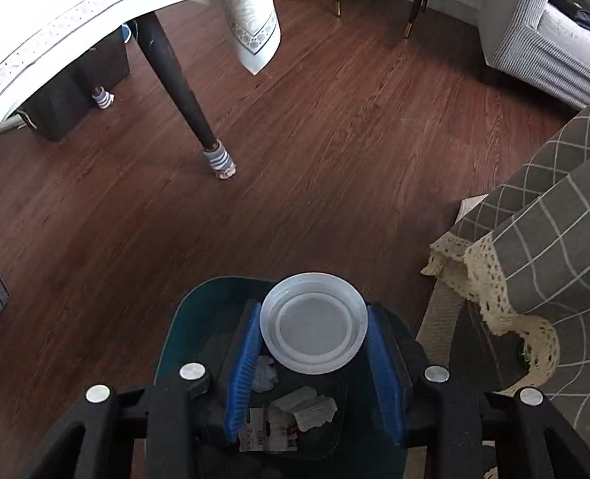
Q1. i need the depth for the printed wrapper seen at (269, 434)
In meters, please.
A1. Roughly 0.454 m.

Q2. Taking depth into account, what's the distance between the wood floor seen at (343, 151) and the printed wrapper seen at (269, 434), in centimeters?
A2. Approximately 61.1 cm.

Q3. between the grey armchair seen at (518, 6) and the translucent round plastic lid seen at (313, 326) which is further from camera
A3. The grey armchair, by depth.

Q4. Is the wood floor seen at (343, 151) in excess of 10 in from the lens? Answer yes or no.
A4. Yes

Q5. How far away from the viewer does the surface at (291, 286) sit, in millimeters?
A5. Looks like 128 mm.

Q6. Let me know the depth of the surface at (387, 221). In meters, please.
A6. 0.656 m.

